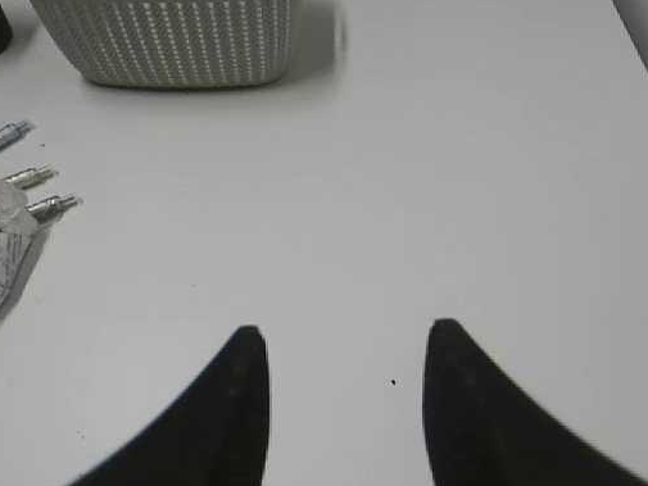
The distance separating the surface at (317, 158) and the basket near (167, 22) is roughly 0.14 m.
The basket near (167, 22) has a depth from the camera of 0.46 m.
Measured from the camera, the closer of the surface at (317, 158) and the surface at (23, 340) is the surface at (23, 340).
